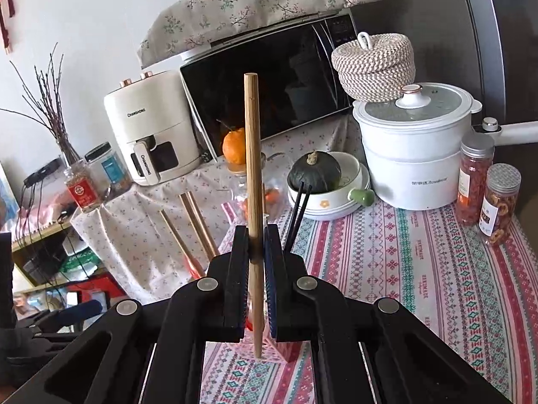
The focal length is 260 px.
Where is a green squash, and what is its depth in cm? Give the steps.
Pixel: (316, 168)
Opposite edges: (292, 167), (340, 177)
Apparent span = √((340 - 292)² + (177 - 167)²) = 49 px
Actual span ≈ 9.5 cm
Distance = focal length × actual span / apparent span = 260 × 9.5 / 49 = 50.4 cm
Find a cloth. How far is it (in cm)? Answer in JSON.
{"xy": [224, 10], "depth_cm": 49.7}
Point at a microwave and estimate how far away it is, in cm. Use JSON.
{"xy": [290, 55], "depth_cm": 57.9}
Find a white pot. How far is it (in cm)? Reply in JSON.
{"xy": [413, 134], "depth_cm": 33.1}
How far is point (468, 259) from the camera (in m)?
0.28
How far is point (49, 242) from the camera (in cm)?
75.3
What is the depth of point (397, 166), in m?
0.38
